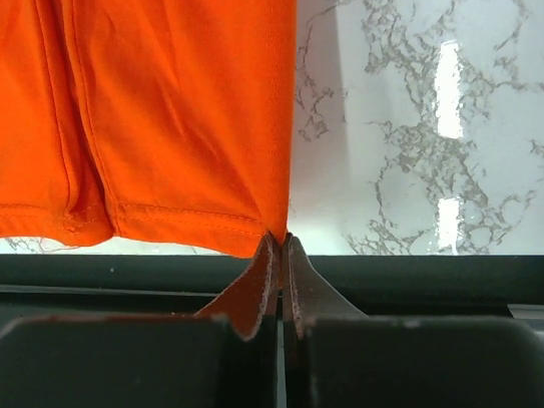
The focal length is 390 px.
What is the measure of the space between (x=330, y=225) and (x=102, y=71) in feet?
0.402

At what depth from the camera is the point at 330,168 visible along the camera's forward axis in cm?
16.8

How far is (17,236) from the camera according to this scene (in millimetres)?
229

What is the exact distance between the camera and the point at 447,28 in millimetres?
136

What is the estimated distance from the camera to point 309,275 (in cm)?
10.4

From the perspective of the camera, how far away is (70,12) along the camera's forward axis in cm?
16.7

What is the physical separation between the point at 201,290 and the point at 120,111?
0.335 feet

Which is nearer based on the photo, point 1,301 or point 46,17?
point 46,17

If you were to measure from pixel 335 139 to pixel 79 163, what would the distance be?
0.408 ft

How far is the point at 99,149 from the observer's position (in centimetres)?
18.7

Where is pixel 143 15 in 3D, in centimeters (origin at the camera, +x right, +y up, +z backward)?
(-5.1, 7.6, -15.6)

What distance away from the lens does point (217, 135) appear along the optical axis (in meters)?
0.160

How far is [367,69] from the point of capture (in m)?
0.149

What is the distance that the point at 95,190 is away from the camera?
200mm

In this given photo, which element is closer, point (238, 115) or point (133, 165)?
point (238, 115)

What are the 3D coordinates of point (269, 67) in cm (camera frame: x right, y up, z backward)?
(-0.1, 5.0, -14.1)

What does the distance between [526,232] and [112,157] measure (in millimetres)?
184

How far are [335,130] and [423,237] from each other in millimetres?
60

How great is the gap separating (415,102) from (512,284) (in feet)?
0.305

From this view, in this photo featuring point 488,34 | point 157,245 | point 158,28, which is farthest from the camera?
point 157,245

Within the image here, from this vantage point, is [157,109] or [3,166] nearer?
[157,109]

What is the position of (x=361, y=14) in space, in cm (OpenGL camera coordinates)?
(3.3, 7.1, -14.2)

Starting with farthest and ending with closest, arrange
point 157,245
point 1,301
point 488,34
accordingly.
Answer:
point 1,301 → point 157,245 → point 488,34
